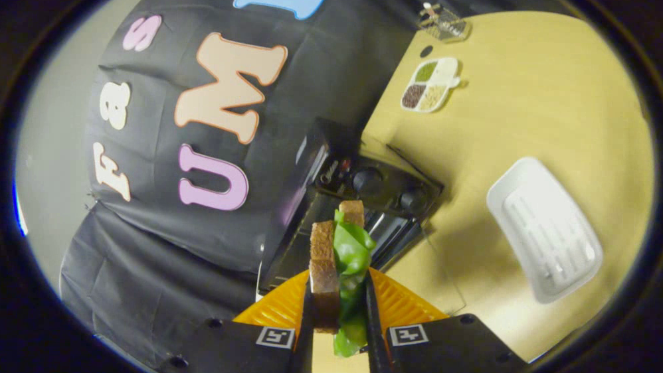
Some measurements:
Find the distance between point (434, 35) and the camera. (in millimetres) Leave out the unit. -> 364
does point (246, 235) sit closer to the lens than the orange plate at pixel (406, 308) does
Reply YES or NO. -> NO
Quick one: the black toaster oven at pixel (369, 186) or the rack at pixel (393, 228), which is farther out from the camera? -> rack
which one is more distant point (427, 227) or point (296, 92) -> point (296, 92)
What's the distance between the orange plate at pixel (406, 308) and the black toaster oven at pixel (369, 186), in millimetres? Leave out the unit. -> 166
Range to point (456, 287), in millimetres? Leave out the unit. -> 240
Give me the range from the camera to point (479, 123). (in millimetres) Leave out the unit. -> 286
